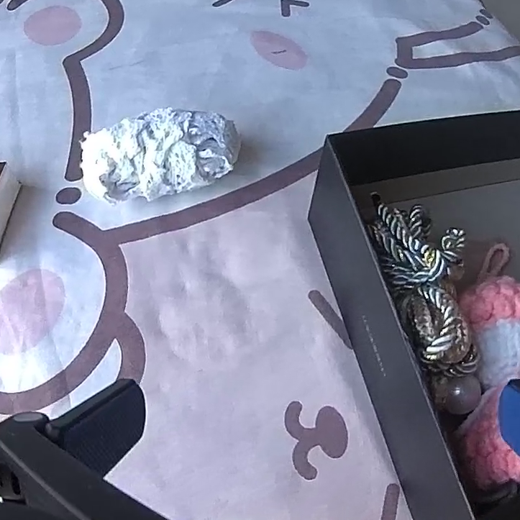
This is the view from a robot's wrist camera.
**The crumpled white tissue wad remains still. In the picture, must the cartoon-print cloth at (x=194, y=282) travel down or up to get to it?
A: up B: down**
A

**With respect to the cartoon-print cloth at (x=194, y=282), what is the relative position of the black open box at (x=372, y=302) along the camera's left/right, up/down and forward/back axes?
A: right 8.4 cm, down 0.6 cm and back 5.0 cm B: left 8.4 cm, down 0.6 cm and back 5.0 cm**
A

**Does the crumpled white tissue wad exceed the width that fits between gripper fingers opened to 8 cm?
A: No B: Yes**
A

